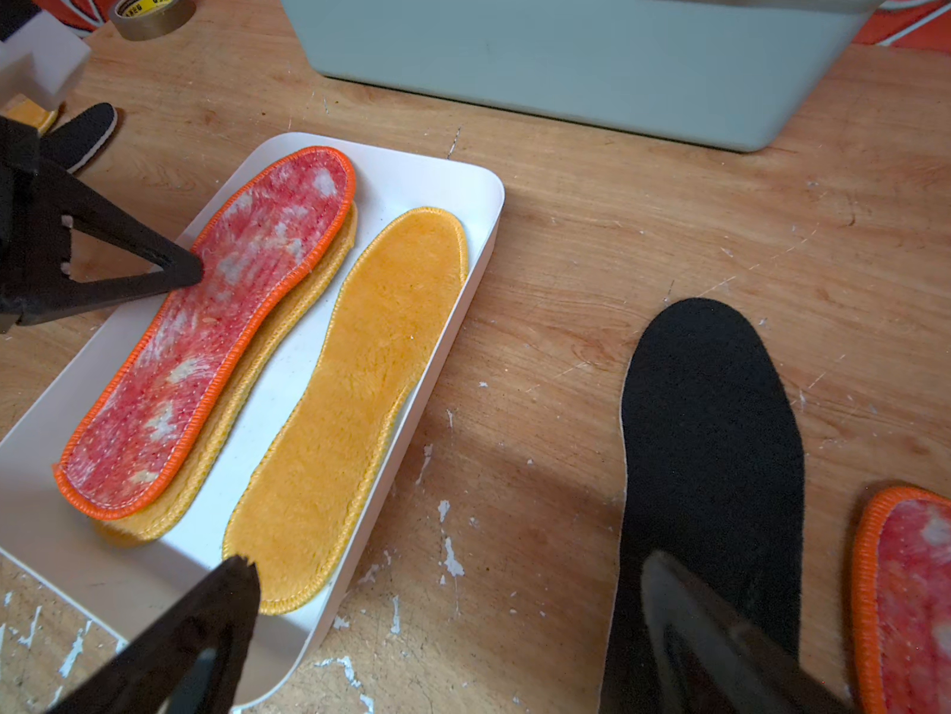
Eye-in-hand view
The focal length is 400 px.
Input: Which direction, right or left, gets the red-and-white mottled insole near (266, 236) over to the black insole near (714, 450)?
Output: Right.
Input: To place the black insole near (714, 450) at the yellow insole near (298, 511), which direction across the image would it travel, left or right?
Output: Left.
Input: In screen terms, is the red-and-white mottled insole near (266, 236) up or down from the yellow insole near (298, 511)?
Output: Up.
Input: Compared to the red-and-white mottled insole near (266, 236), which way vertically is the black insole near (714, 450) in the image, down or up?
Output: Down.
